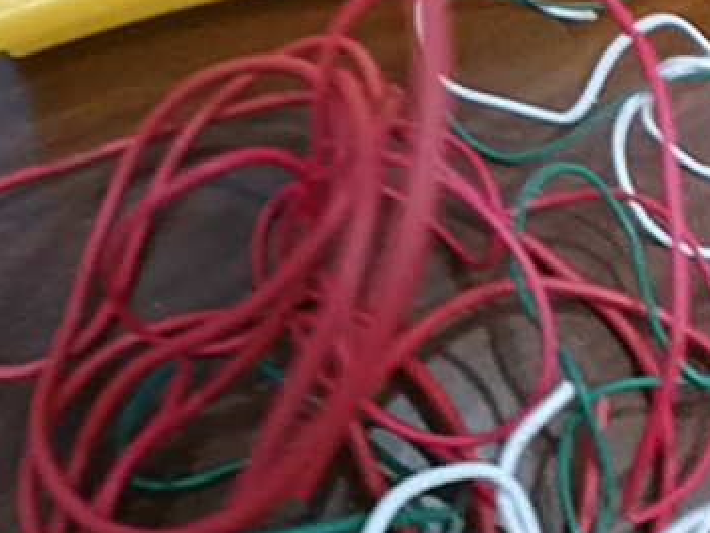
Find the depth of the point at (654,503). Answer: Its depth is about 11.0 centimeters.
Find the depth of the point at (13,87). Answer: Its depth is about 17.5 centimeters.
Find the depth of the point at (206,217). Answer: Its depth is about 14.8 centimeters.
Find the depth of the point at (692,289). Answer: Its depth is about 13.5 centimeters.
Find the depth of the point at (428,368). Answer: Its depth is about 12.9 centimeters.
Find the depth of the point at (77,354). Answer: Its depth is about 13.0 centimeters.
